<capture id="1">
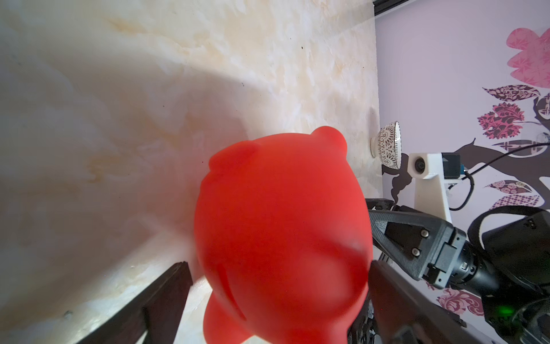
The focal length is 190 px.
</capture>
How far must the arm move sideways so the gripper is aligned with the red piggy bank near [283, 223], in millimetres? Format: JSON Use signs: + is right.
{"right_mm": 3}
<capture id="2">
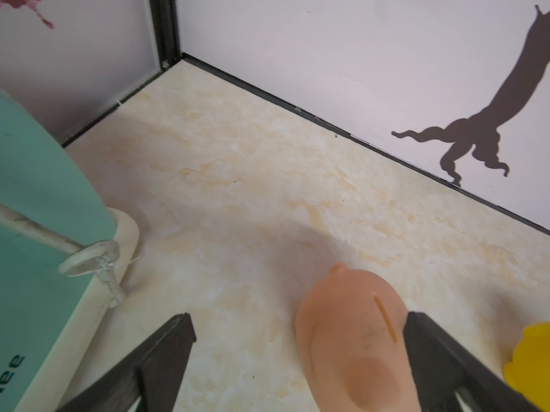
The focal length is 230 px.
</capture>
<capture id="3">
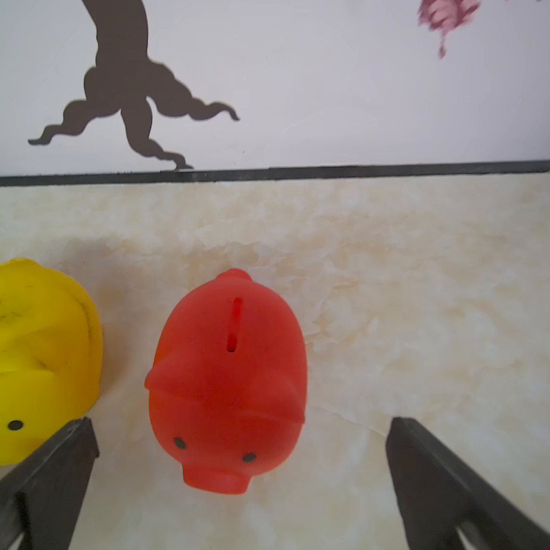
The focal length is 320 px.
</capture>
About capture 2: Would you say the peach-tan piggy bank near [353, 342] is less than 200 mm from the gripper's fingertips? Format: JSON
{"estimate": true}
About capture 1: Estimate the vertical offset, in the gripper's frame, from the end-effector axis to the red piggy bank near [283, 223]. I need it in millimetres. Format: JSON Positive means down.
{"down_mm": -30}
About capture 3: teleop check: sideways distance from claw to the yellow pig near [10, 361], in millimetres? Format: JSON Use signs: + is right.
{"right_mm": -119}
